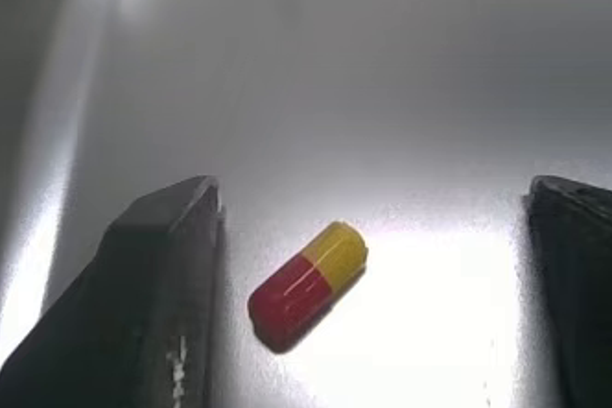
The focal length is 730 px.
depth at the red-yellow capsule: 9.4 centimeters.
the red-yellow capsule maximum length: 1.9 centimeters.
